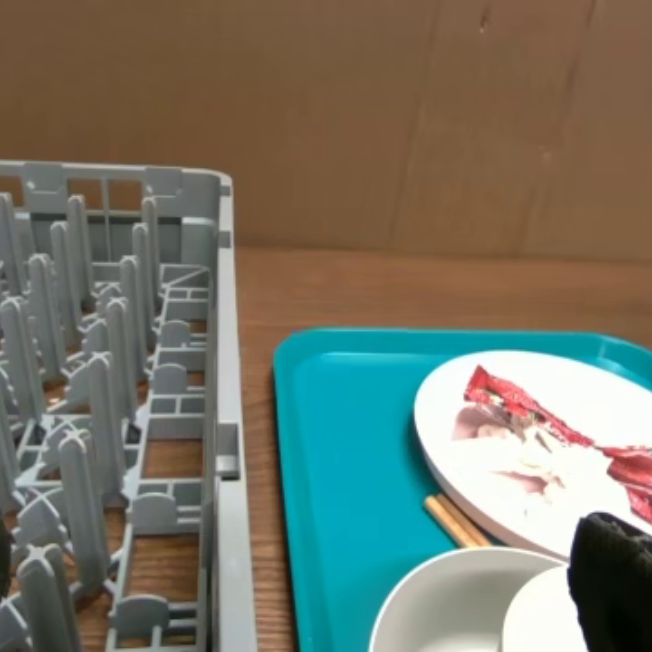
The round white plate at <607, 408> lies roughly 14.3 inches from the fingertips.
